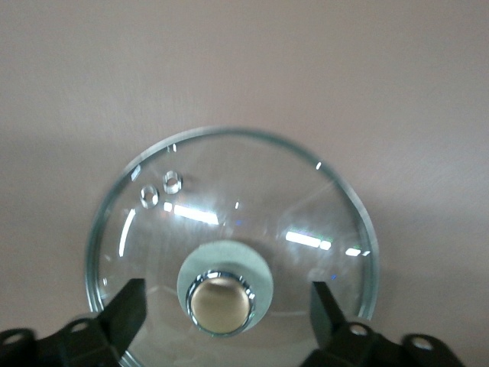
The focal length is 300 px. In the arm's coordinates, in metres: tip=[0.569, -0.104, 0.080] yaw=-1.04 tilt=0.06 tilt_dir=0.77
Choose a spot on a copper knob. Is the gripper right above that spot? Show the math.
Copper knob: at (221, 304)
Going straight down, the gripper lands at: (230, 286)
Error right in the picture ≈ -0.006 m
Error up in the picture ≈ -0.012 m
Picture right, in the arm's axes = (cos(yaw), sin(yaw)) = (cos(-1.04), sin(-1.04)) = (0.506, -0.862)
Picture up, in the arm's axes = (-sin(yaw), cos(yaw)) = (0.862, 0.506)
Move = error right × picture right + error up × picture up = -0.006 × (0.506, -0.862) + (-0.012) × (0.862, 0.506) = (-0.013, -0.001) m
New position = tip + move = (0.569, -0.104) + (-0.013, -0.001) = (0.556, -0.105) m
Length of the move = √((-0.013)² + (-0.001)²) = 0.013 m
Lined up (within 0.02 m)? 0.013 < 0.02, so yes
